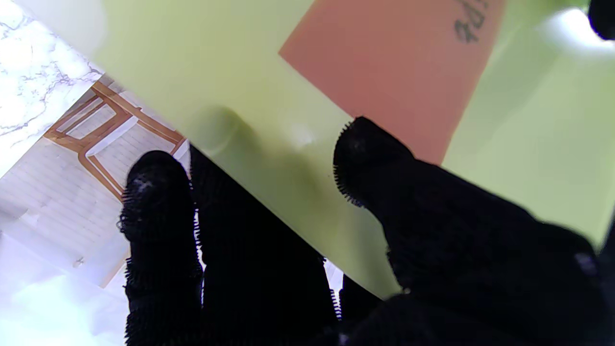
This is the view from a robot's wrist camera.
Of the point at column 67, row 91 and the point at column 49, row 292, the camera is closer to the point at column 67, row 91.
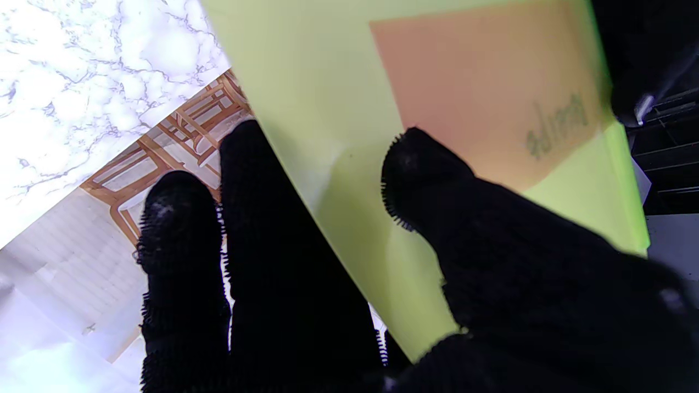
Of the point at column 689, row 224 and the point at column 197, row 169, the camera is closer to the point at column 197, row 169.
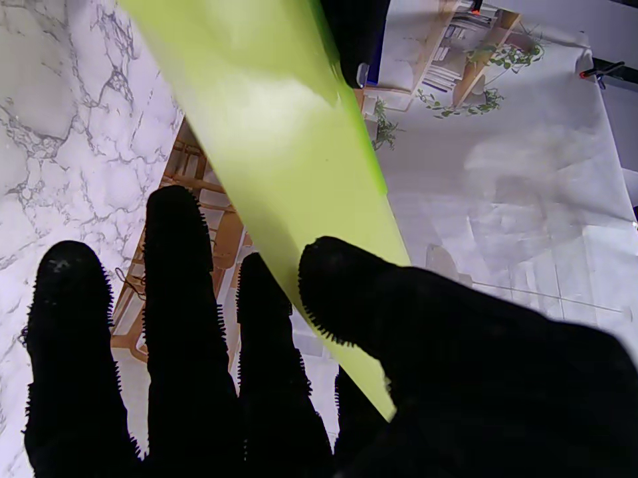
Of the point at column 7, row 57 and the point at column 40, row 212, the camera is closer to the point at column 7, row 57.
